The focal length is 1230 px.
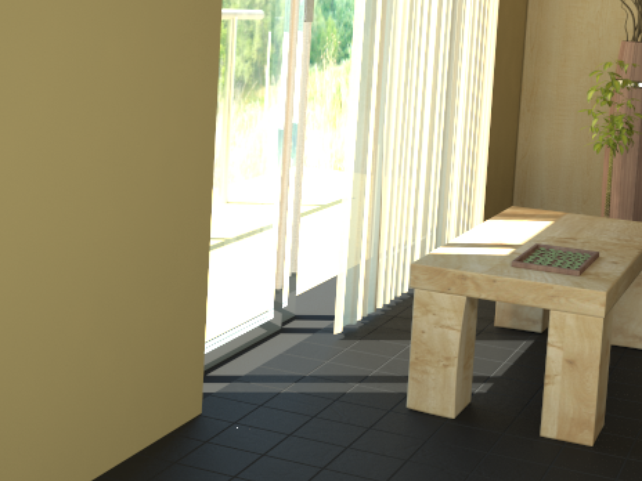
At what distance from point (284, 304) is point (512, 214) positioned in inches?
32.4

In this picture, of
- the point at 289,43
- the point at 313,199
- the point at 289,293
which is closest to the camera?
the point at 289,43

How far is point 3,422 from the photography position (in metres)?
2.43

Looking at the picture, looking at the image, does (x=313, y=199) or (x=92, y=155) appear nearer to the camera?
(x=92, y=155)

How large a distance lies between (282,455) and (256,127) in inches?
44.2

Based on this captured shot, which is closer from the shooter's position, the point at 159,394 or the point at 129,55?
the point at 129,55

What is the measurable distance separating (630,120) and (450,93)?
78 cm

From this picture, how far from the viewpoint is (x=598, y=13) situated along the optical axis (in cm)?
588

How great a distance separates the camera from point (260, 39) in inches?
144

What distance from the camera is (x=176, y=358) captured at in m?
3.07

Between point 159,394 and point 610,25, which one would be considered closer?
point 159,394

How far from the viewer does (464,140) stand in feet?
16.7

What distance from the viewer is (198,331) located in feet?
10.4

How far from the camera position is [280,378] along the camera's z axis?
11.7 ft

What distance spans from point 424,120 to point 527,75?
67.0 inches

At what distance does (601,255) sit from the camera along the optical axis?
11.7ft

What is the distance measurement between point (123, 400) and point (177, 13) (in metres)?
0.90

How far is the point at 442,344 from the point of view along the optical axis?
10.8 feet

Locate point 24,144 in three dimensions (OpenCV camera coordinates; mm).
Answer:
(-575, -186, 2356)

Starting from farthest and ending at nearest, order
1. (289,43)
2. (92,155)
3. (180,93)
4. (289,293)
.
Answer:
(289,293) → (289,43) → (180,93) → (92,155)

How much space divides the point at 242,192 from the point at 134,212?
930mm

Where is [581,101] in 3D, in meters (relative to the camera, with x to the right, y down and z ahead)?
(1.27, -0.68, 5.99)

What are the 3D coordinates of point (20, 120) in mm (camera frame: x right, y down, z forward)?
(-578, -229, 2331)
